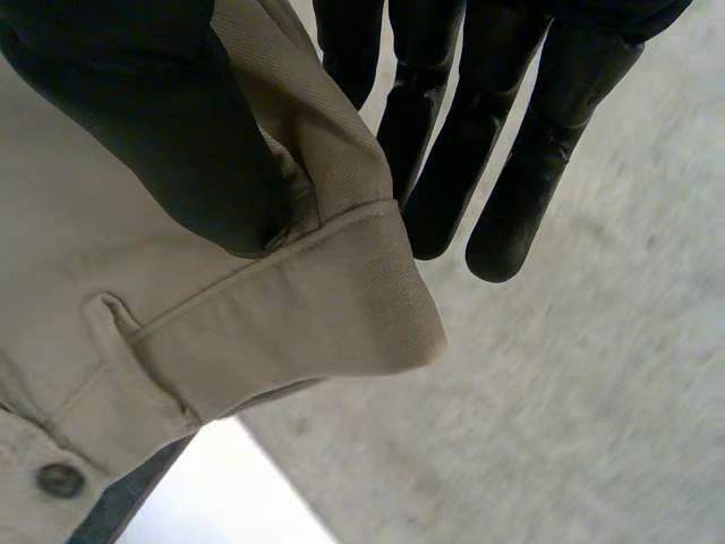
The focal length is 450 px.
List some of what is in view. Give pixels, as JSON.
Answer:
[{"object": "waistband", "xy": [259, 328]}]

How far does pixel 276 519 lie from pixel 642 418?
0.485m

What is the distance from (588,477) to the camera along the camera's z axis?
1.839 ft

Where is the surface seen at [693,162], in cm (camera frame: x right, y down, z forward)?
(42.3, -13.4, 55.8)

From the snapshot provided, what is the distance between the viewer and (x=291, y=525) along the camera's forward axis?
597mm

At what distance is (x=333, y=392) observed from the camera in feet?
2.187

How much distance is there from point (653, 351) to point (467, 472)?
0.284m

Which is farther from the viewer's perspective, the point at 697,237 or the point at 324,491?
the point at 324,491

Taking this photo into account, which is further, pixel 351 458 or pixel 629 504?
pixel 351 458

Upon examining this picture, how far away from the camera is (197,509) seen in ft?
1.649

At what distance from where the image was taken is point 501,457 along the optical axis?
1.944 ft

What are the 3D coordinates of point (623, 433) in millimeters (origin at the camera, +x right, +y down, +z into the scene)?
(332, 207, 554)

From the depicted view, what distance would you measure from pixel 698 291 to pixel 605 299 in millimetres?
104

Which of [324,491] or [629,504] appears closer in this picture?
[629,504]

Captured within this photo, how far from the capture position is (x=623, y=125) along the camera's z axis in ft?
1.921

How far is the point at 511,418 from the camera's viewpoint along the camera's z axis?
23.34 inches

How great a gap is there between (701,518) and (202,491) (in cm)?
59.2

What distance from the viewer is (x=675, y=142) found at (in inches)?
22.28
